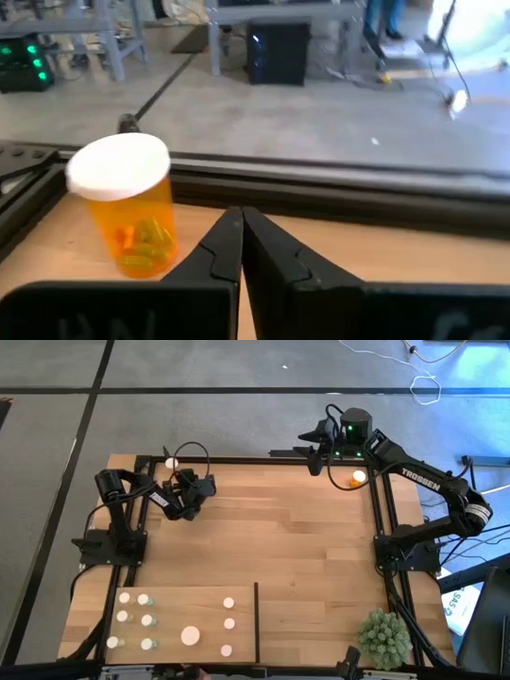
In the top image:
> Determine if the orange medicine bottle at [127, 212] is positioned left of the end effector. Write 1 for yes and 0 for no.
1
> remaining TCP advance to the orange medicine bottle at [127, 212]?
2.7cm
